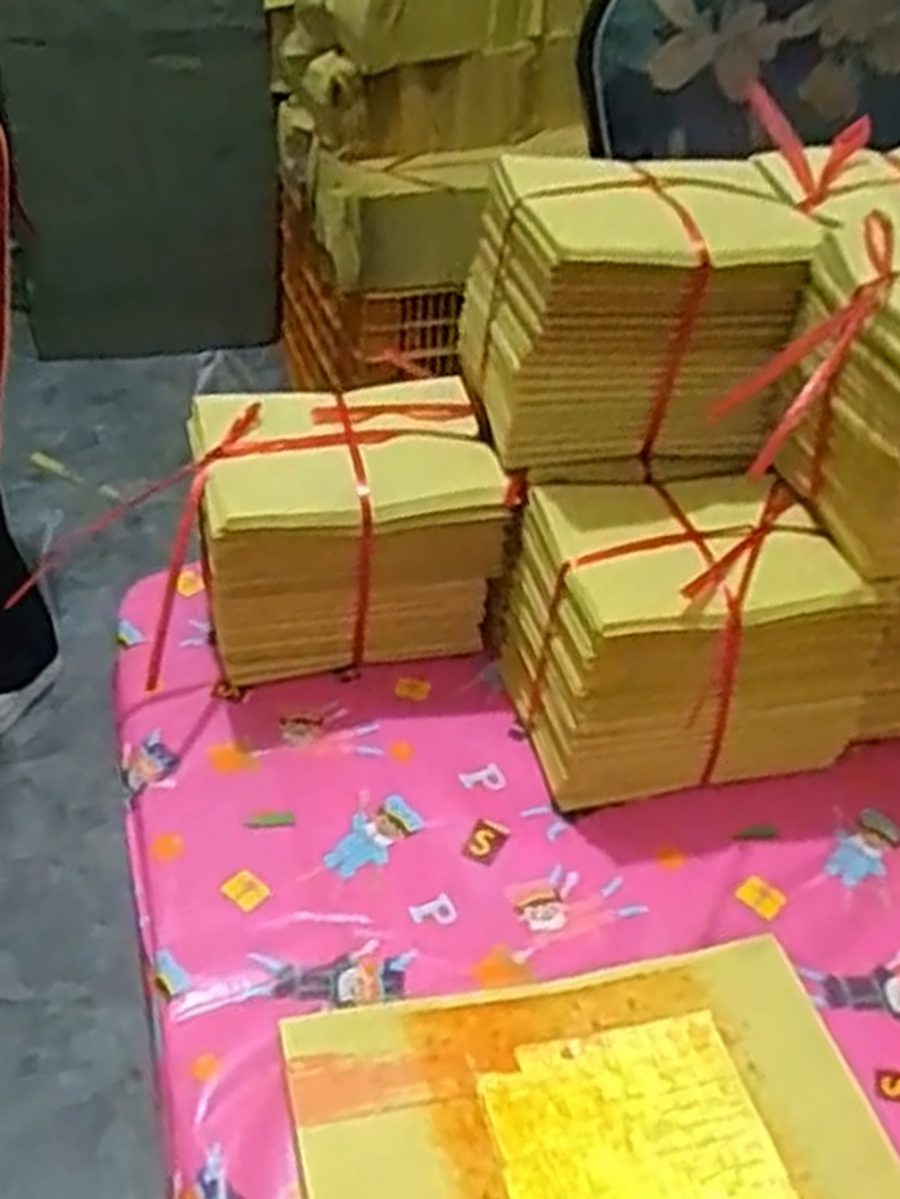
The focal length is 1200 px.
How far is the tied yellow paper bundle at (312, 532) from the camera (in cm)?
71.5
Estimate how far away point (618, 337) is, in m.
0.618
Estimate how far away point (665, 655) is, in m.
0.602
